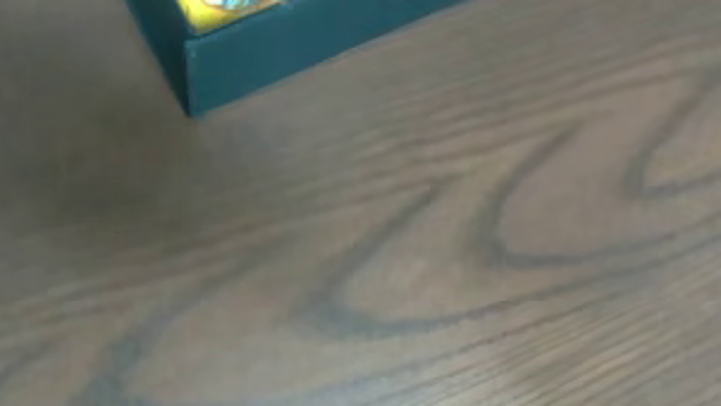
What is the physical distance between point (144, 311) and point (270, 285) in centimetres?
6.3

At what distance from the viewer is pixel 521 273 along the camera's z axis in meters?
0.41

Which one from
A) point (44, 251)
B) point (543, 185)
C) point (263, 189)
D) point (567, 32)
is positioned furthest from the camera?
point (567, 32)

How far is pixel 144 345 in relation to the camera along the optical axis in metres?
0.37

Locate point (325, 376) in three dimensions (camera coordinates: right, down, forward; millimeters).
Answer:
(-17, 86, 380)

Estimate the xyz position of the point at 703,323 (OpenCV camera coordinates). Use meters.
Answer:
(0.190, 0.067, 0.425)

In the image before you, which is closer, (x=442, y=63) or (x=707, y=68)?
(x=442, y=63)

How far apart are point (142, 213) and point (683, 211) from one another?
299 millimetres

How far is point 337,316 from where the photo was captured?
1.280 feet

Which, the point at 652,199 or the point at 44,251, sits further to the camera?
the point at 652,199

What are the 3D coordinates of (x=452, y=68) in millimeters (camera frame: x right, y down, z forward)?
(51, -75, 443)

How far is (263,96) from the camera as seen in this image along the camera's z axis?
0.42 metres

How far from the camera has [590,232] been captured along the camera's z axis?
1.407 ft

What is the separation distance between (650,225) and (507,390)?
12.8 cm

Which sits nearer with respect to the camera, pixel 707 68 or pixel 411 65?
pixel 411 65

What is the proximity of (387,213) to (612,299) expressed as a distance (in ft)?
0.43

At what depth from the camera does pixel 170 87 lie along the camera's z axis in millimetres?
409

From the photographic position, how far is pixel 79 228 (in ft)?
1.25

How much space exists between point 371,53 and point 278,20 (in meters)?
0.09

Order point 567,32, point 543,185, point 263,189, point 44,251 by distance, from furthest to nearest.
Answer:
1. point 567,32
2. point 543,185
3. point 263,189
4. point 44,251

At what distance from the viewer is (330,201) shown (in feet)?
1.34

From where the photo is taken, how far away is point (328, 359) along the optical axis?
1.257 feet

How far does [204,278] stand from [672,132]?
0.28 metres
